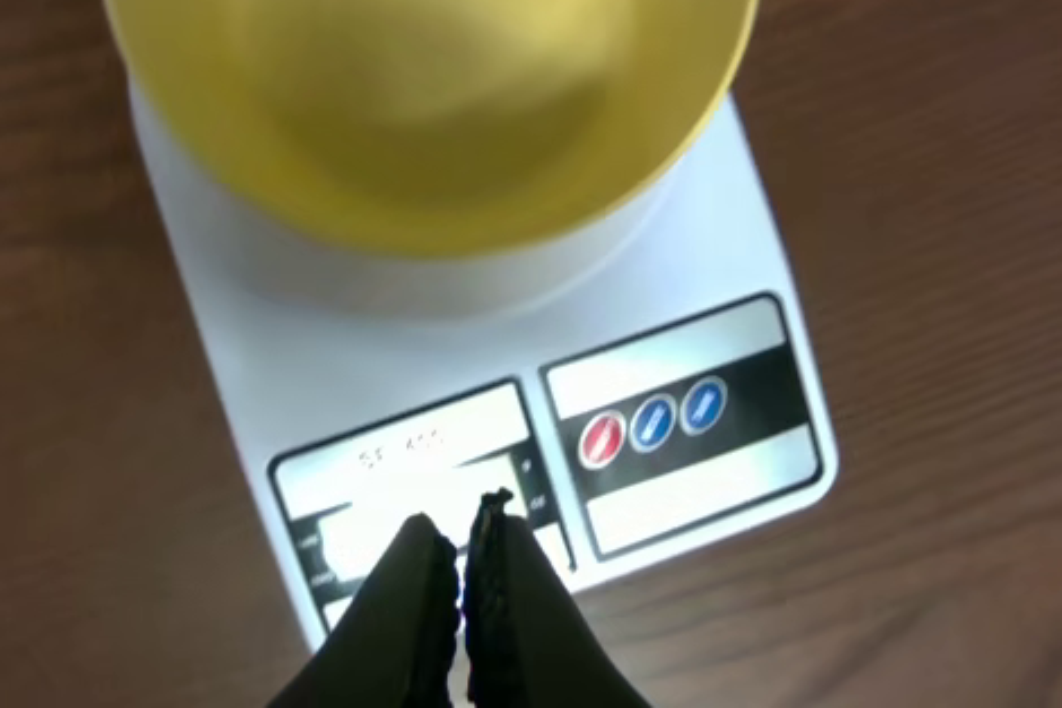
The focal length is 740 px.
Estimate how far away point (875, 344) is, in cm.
21.9
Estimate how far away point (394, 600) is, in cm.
7.0
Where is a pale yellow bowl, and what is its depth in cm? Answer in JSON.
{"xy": [432, 64], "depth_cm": 17.2}
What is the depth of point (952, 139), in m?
0.224
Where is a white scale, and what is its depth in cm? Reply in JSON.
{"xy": [620, 401], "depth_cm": 19.3}
